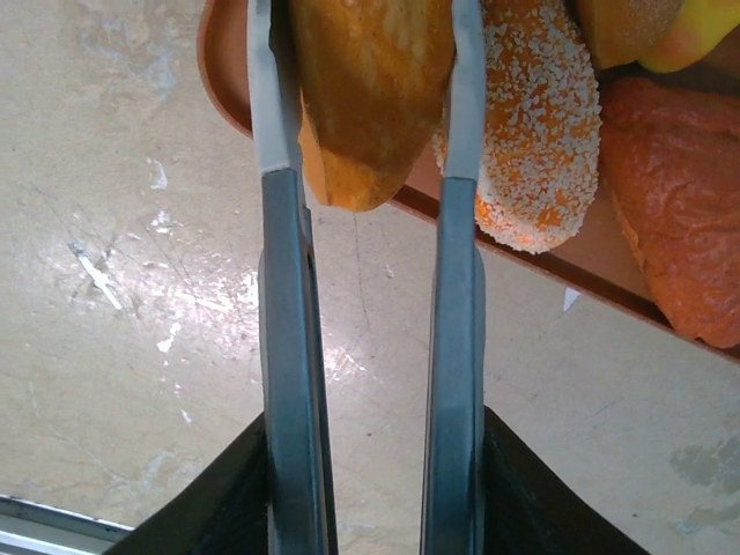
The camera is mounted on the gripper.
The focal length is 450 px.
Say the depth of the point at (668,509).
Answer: Depth: 291 mm.
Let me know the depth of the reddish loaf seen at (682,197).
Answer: Maybe 181 mm.
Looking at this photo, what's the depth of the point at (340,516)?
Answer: The camera is 278 mm from the point at (340,516).
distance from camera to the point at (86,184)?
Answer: Depth: 208 mm.
